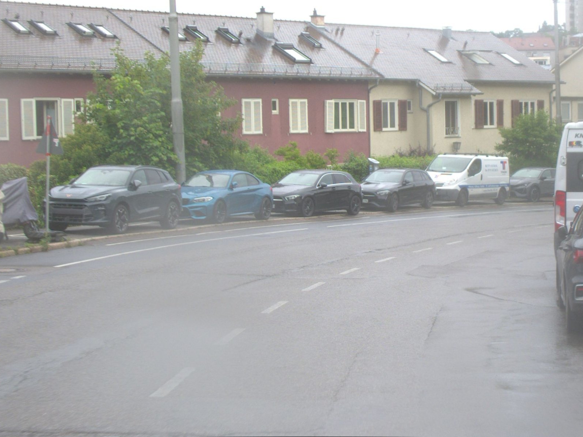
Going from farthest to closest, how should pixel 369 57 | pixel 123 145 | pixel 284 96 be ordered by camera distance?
pixel 369 57, pixel 284 96, pixel 123 145

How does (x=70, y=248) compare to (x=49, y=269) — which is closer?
(x=49, y=269)

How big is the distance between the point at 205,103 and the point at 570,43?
2597 cm

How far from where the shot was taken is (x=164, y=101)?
125ft

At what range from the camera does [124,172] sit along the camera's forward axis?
3025 centimetres

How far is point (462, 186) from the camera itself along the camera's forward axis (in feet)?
155

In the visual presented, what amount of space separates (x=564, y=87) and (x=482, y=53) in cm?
516

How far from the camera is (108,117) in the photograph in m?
39.6

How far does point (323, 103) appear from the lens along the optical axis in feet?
181

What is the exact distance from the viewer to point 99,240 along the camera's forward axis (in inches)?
1065

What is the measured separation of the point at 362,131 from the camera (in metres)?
57.2

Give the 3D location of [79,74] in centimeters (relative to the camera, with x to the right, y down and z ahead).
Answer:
(-772, -523, 4553)

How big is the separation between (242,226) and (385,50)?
2913cm

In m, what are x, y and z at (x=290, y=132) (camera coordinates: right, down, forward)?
(-0.02, -3.71, 53.74)

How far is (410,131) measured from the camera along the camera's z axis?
59.4 m

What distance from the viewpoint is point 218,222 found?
113 ft

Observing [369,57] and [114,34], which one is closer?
[114,34]

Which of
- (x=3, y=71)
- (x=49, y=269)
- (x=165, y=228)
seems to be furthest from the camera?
(x=3, y=71)

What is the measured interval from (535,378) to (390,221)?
2740 cm

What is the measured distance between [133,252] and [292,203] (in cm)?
1367

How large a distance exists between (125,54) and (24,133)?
5622mm

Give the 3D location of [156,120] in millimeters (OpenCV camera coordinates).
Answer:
(-4040, -2913, 37493)

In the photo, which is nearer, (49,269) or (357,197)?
(49,269)
